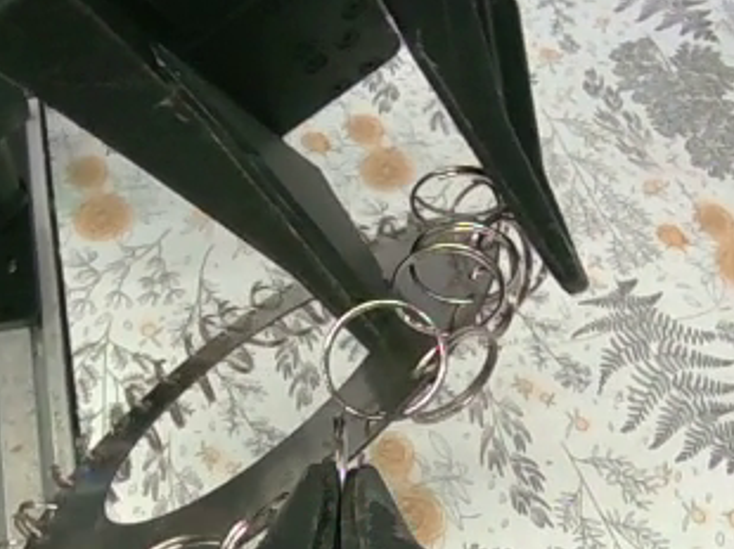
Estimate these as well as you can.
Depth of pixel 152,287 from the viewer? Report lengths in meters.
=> 0.60 m.
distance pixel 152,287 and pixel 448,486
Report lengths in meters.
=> 0.23 m.
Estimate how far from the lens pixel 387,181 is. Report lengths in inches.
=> 26 in.
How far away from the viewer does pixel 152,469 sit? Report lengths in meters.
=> 0.53 m.
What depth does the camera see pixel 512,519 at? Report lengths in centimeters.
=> 54 cm.
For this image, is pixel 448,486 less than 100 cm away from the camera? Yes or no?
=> Yes.
